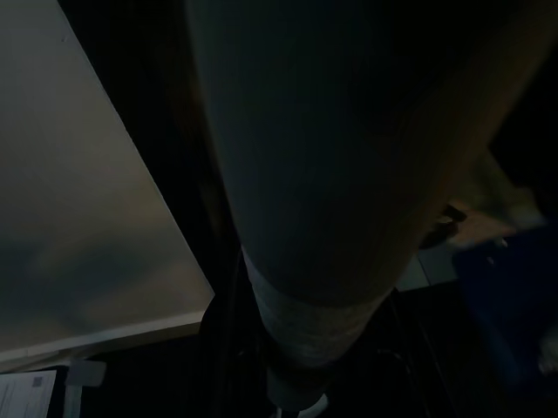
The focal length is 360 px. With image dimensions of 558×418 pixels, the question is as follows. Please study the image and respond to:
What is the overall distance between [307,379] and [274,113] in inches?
2.33

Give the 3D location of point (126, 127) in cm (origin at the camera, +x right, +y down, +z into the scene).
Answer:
(-11.3, -5.8, 25.5)

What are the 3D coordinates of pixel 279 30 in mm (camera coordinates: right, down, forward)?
(-1, -20, 39)

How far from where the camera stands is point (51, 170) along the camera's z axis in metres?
0.28

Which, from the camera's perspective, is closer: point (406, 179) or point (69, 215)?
point (406, 179)

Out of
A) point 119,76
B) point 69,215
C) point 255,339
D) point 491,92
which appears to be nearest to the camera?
point 491,92

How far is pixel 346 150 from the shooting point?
0.144 ft

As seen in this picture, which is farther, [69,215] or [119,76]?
[69,215]

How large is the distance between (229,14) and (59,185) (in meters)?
0.31

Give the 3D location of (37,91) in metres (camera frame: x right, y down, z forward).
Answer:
(-0.156, -0.074, 0.224)

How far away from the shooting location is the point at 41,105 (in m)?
0.23

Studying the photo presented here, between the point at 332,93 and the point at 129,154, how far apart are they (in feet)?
0.89

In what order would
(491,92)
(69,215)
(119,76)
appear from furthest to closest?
1. (69,215)
2. (119,76)
3. (491,92)

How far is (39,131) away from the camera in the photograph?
24.7 centimetres

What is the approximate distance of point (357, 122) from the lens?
0.04 metres

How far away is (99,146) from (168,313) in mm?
348

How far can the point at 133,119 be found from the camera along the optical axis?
0.826 ft

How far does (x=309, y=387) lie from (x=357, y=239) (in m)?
0.05

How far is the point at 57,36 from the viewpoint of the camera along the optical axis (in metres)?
0.20

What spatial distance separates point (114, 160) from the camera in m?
0.28

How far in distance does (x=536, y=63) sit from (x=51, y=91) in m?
0.26

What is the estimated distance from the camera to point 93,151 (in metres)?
0.27
